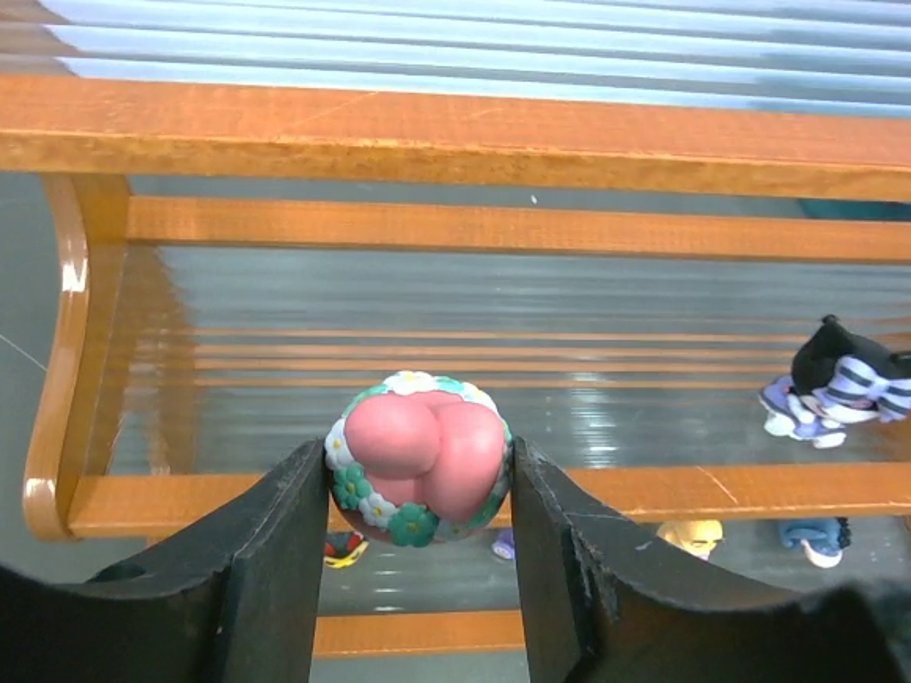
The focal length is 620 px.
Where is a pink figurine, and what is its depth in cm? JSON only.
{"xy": [419, 447], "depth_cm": 11.9}
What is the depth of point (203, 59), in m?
0.13
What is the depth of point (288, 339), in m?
0.26
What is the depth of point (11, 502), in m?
0.36
